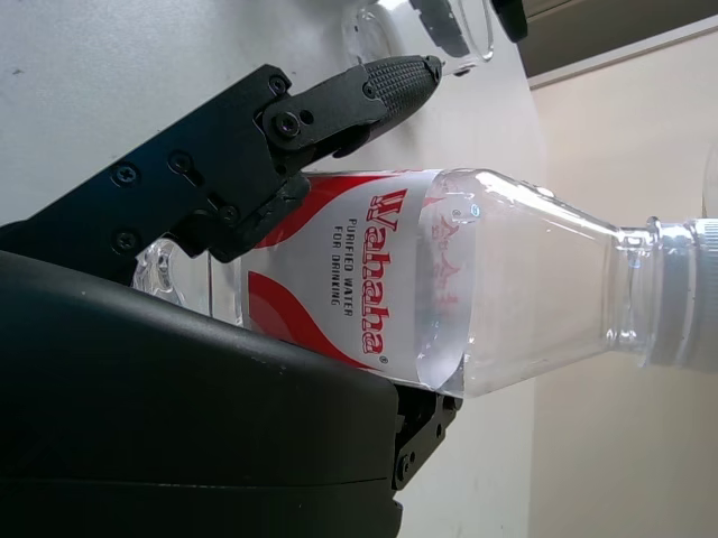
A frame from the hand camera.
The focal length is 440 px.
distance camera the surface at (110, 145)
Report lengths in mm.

165

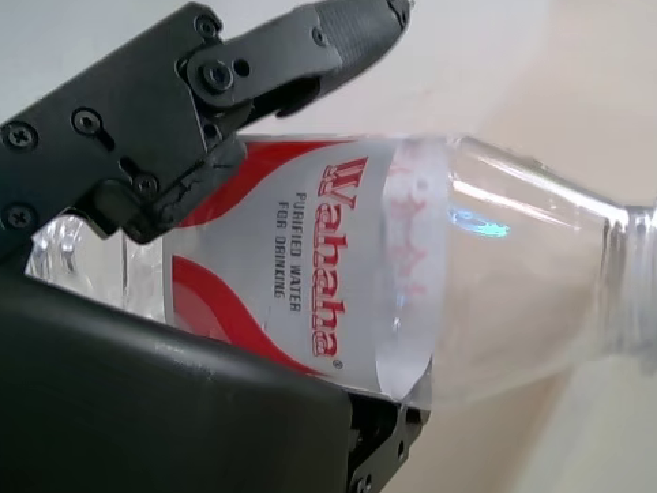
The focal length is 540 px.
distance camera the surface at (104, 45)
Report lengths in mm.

225

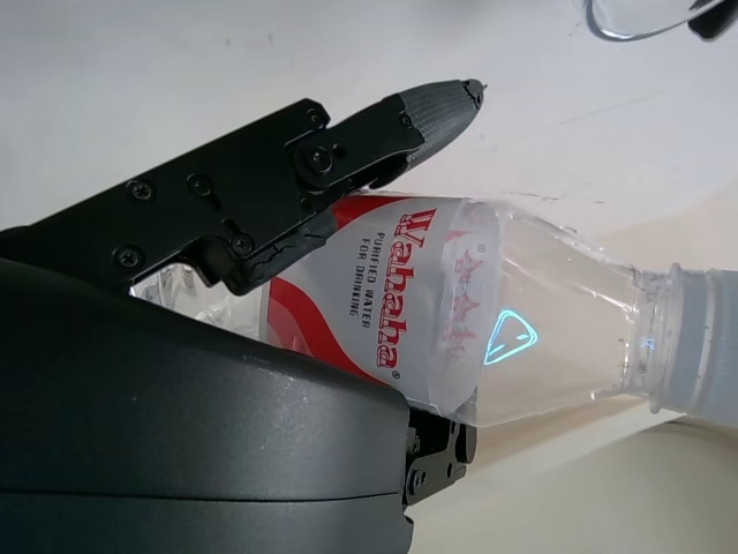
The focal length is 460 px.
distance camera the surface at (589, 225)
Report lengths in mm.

618

